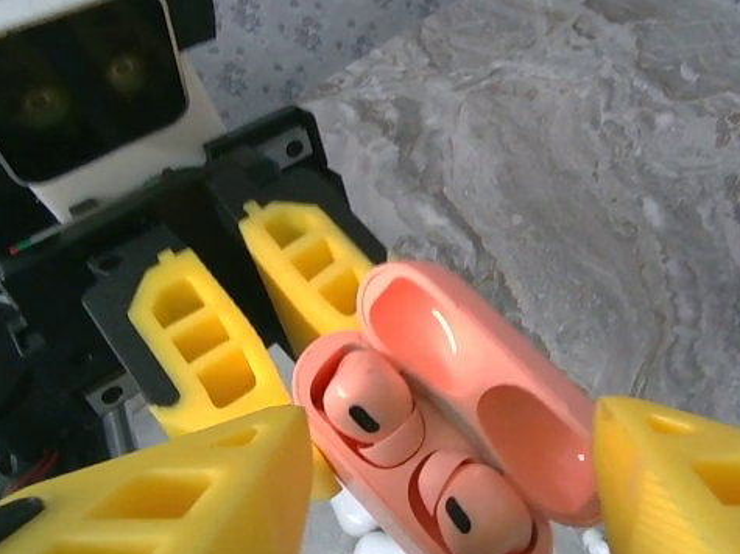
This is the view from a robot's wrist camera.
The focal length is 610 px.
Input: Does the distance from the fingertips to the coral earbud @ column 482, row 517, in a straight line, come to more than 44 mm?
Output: No
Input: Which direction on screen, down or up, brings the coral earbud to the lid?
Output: up
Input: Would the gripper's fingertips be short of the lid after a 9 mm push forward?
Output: Yes
